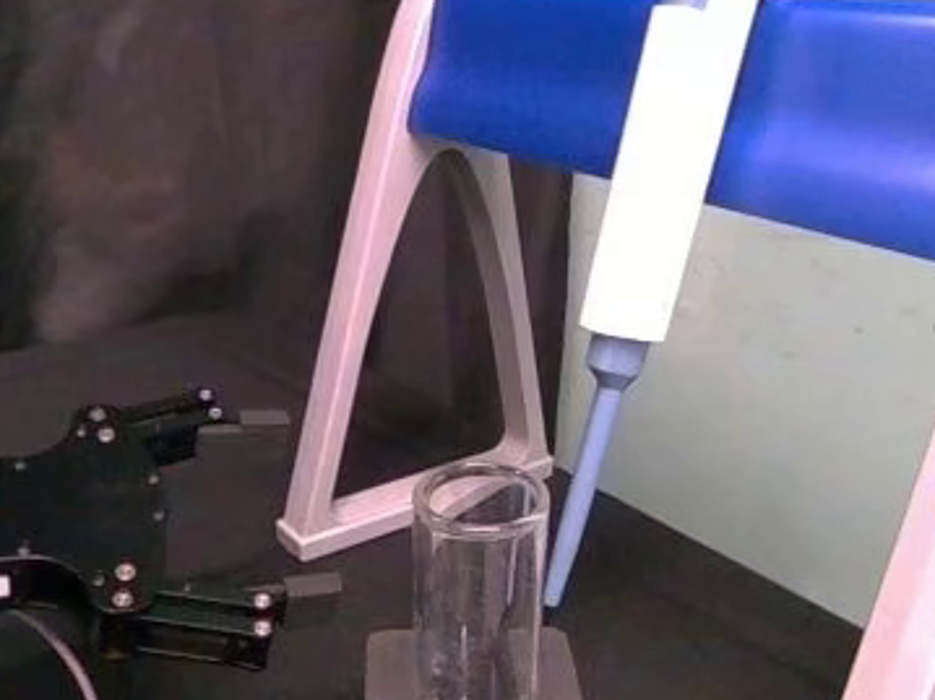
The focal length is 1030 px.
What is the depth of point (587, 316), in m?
0.33
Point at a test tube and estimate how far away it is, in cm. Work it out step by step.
Position in the image: (480, 511)
Opposite edges: (418, 667), (535, 667)
Size in pixels = 535 - 418 = 117 px
Real size ≈ 1.6 cm
Depth = focal length × real size / size in pixels = 1030 × 1.6 / 117 = 14.1 cm
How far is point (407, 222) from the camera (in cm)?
89.7
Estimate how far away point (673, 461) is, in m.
0.91
